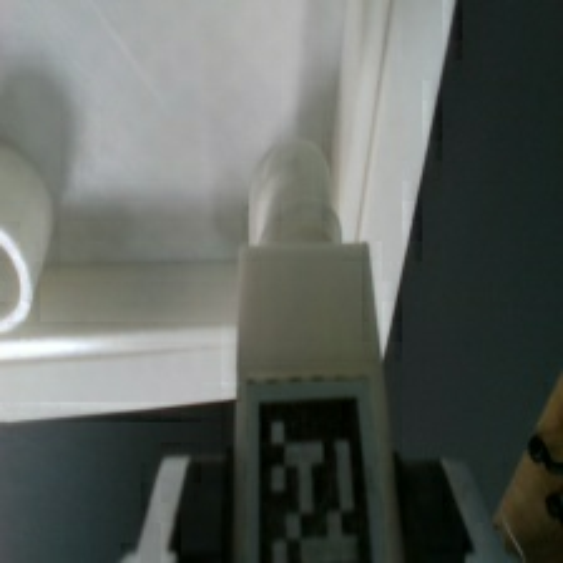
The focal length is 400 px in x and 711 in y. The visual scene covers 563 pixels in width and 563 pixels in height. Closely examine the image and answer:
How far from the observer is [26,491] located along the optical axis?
0.237m

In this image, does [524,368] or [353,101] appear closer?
[353,101]

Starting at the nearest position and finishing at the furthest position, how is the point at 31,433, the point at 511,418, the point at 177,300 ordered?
the point at 177,300 → the point at 31,433 → the point at 511,418

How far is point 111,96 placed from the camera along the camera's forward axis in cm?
15.2

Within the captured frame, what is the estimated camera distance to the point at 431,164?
0.602ft

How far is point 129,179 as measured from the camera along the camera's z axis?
16.6 centimetres

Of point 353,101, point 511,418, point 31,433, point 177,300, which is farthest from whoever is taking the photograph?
point 511,418

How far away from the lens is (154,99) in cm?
15.5

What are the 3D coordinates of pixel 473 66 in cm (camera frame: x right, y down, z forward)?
(7.9, -5.0, 16.7)

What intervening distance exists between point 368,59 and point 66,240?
13.3 centimetres

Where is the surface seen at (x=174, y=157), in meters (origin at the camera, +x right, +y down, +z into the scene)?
(-0.046, -0.028, 0.165)

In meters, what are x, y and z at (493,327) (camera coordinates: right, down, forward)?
(0.122, 0.017, 0.233)

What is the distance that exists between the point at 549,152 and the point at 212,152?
158 millimetres

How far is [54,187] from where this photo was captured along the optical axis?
164 mm

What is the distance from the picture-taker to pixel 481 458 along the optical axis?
0.940ft

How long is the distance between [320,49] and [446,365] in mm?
144

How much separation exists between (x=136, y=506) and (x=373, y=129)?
204mm

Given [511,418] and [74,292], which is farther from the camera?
[511,418]

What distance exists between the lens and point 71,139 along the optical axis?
0.515ft

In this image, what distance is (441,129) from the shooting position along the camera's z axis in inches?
6.98

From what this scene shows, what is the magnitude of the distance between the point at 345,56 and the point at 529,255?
0.130 metres

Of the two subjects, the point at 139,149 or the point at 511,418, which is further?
the point at 511,418

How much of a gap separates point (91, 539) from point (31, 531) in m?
0.036
